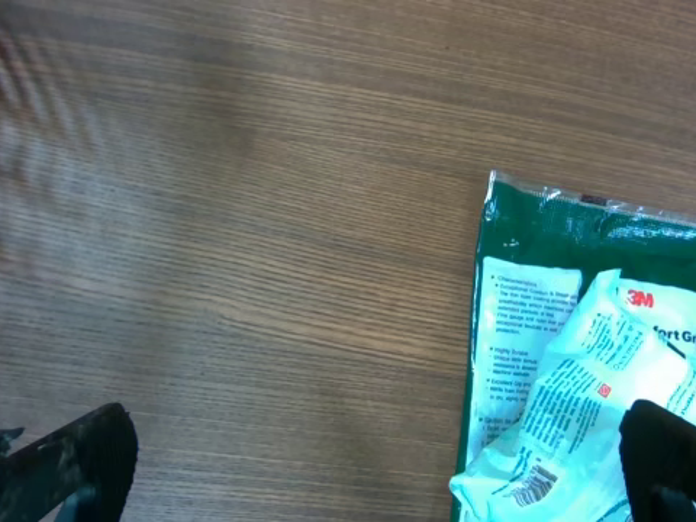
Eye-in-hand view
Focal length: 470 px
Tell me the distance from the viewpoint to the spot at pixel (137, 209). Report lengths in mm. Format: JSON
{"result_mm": 236}
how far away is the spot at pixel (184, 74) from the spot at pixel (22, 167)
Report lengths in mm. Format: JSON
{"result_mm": 89}
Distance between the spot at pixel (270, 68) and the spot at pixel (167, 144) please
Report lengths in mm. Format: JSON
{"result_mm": 66}
